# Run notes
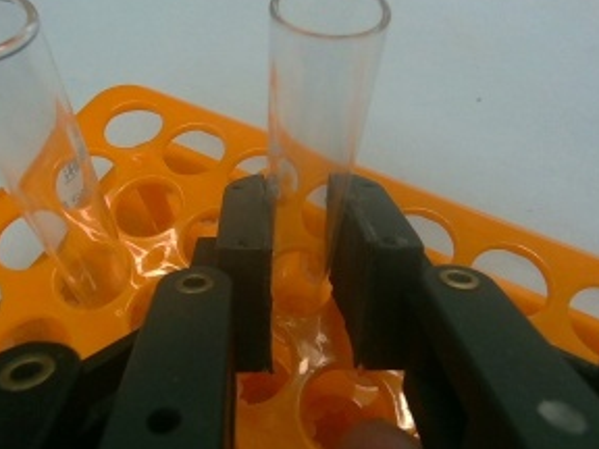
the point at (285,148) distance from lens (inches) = 2.8
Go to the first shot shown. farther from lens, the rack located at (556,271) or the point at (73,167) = rack located at (556,271)
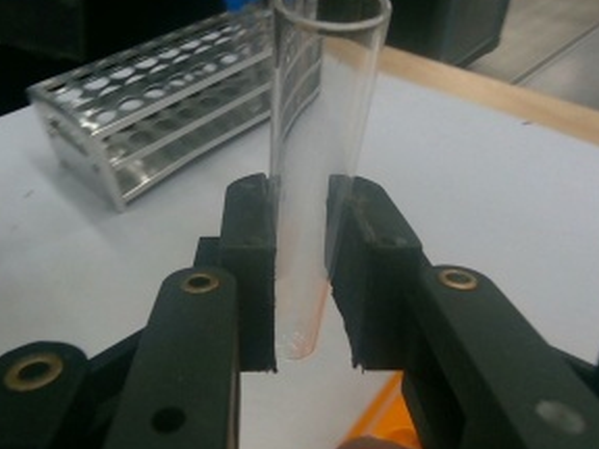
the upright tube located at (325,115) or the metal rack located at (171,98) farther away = metal rack
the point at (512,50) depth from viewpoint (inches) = 84.8
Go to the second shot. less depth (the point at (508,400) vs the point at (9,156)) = point at (508,400)
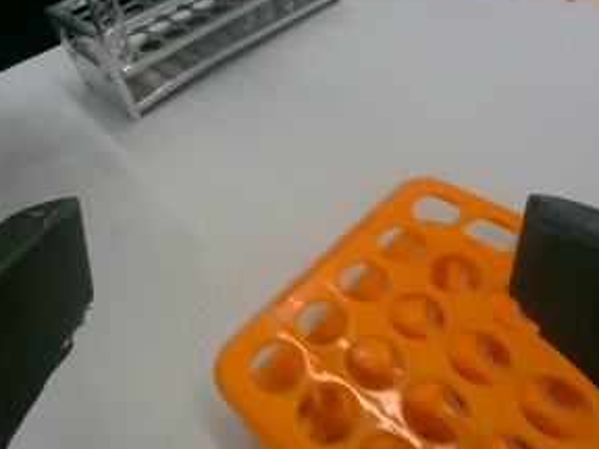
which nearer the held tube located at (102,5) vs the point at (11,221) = point at (11,221)
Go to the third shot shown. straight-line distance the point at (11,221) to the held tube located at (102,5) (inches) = 12.4
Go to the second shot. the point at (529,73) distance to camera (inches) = 77.7
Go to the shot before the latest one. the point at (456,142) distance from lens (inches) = 15.9
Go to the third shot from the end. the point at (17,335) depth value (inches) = 4.0
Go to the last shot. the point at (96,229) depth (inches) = 10.9
